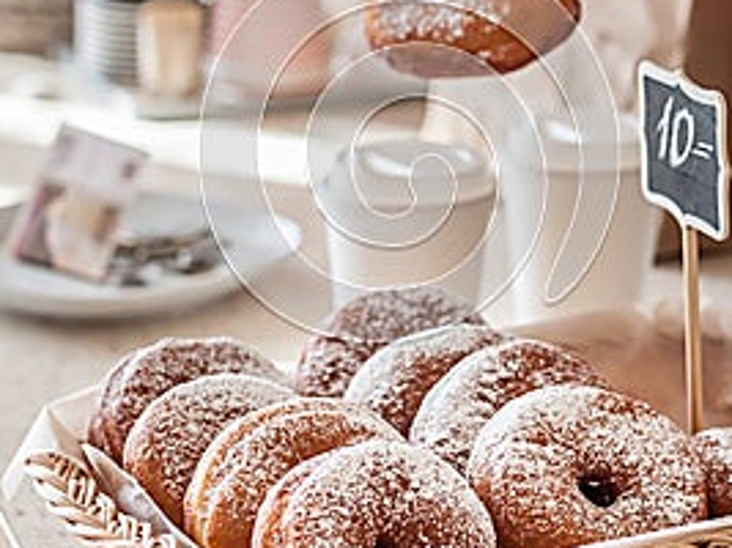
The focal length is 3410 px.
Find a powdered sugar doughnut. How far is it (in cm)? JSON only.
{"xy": [374, 519], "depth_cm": 145.5}
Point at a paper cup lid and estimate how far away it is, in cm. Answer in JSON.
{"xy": [409, 173], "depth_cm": 169.6}
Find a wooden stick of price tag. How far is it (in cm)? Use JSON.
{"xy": [686, 187], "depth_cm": 160.4}
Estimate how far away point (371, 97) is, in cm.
178.1
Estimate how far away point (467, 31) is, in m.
1.67
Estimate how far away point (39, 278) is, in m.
1.92
